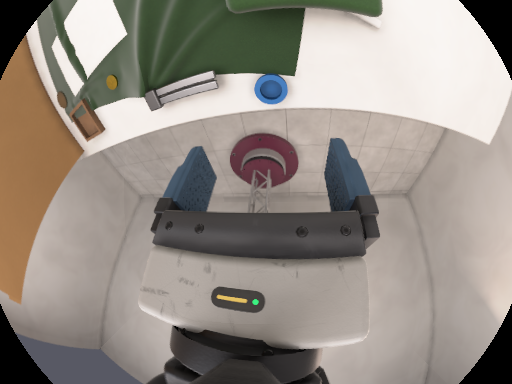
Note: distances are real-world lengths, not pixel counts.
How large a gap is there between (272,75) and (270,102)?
0.05m

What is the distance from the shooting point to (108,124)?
0.30 m

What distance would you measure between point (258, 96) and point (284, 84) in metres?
0.05

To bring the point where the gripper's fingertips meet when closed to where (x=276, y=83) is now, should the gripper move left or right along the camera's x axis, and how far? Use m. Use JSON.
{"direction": "right", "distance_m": 0.026}

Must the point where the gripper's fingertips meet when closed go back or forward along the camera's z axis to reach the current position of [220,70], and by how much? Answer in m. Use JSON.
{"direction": "forward", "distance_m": 0.092}

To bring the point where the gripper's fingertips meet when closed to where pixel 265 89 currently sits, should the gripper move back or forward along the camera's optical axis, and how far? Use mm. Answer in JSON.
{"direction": "forward", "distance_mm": 117}

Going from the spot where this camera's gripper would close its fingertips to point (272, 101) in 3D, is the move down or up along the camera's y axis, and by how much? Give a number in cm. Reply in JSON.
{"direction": "up", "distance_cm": 12.6}

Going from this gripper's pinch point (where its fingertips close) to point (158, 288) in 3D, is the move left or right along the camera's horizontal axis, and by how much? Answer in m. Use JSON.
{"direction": "left", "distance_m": 0.048}

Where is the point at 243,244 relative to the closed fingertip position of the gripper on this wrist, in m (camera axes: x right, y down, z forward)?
(-0.013, 0.046, -0.066)

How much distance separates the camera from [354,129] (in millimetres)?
1007

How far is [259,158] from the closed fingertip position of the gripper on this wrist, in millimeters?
1048

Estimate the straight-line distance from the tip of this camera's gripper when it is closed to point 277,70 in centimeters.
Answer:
18.8

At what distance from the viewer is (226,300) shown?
49 millimetres

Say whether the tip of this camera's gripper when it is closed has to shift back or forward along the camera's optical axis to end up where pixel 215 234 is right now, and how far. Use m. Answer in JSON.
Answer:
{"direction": "back", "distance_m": 0.062}

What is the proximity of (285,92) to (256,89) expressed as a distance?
0.05 m

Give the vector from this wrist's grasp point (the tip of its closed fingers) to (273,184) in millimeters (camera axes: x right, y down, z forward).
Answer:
(133, -35, 1224)

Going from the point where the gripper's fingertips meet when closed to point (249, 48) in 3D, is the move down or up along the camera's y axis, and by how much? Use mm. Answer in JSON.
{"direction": "up", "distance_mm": 191}

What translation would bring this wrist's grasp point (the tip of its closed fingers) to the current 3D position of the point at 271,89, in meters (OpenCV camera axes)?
(0.018, -0.145, 0.116)

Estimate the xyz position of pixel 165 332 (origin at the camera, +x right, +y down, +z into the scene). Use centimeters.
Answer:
(-83.6, 129.8, 100.6)

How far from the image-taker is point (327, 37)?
157mm
